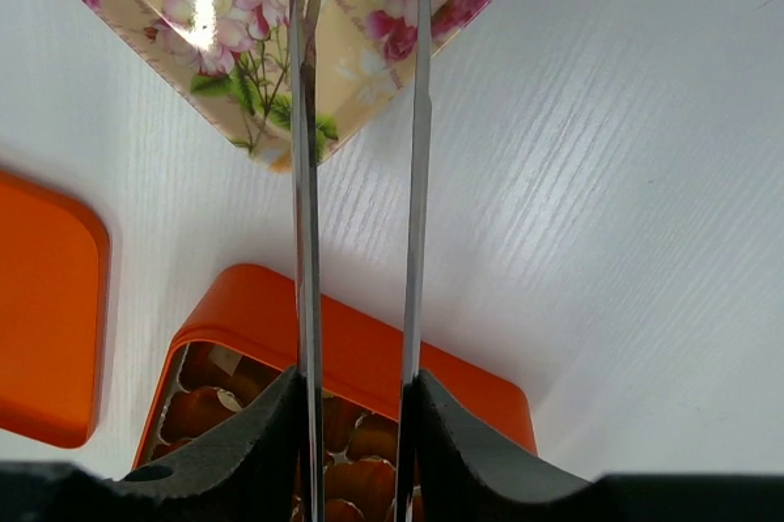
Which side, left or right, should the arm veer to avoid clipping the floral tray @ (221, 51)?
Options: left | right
right
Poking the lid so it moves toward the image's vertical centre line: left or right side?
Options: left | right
left
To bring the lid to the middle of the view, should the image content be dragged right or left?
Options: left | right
right
